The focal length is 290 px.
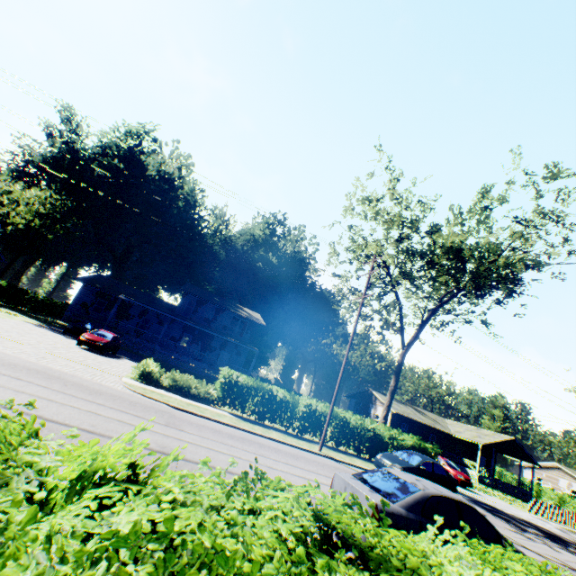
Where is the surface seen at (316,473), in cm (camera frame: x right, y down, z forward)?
(105, 687, 1064)

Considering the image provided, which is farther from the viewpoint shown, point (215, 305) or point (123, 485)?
point (215, 305)

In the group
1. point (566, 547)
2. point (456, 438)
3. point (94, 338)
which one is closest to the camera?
point (566, 547)

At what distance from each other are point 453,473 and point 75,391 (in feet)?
92.8

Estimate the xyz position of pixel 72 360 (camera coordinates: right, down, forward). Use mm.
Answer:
(-11051, 3714, 14766)

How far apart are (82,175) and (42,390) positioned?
5534 centimetres

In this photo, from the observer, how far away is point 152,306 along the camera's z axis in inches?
1175

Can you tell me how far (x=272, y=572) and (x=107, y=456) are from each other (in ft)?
3.71

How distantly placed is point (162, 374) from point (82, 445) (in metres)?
17.3

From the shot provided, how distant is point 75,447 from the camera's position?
1.71 m

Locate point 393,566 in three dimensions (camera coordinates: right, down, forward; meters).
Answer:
(0.67, 1.76, 1.82)

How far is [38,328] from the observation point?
22.5 meters

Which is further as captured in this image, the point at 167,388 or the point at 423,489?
the point at 167,388

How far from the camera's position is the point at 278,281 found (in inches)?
2232

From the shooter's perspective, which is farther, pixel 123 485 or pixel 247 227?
pixel 247 227

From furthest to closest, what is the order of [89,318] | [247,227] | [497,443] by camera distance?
[247,227] > [497,443] > [89,318]

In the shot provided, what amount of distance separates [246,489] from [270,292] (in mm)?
54802

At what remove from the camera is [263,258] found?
57.6 m

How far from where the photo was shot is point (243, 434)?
12.7 m

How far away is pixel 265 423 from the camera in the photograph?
18156 millimetres

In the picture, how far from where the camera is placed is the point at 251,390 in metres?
17.4

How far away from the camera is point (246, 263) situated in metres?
60.3

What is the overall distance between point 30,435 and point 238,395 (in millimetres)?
16457
